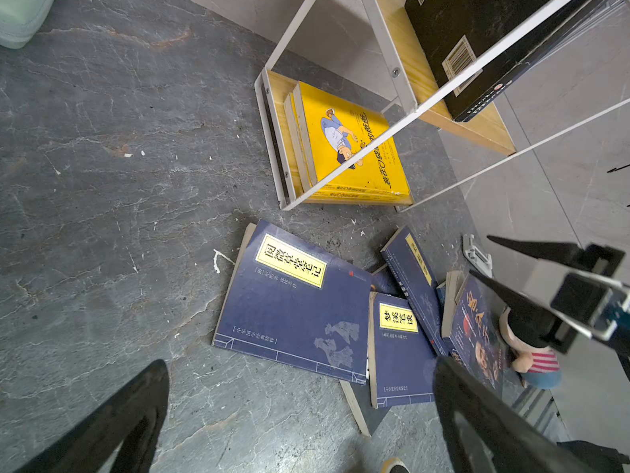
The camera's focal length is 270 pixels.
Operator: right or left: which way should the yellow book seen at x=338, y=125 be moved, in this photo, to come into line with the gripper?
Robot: Left
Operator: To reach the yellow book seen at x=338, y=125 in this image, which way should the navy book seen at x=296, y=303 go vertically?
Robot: Up
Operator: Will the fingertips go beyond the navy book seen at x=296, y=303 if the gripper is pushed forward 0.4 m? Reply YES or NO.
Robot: YES
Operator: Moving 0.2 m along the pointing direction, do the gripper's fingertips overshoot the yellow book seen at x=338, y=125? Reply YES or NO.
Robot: NO
